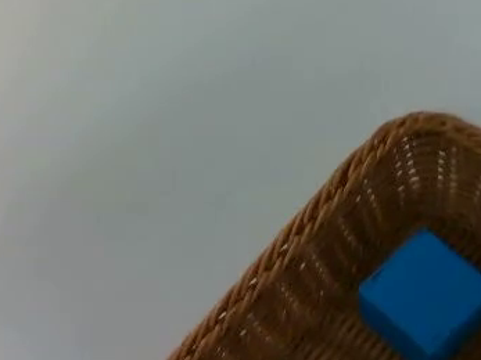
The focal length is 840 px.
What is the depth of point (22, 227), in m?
0.548
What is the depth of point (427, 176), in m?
0.485
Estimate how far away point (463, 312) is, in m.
0.417
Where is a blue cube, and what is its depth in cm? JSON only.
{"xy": [424, 301], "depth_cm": 42.2}
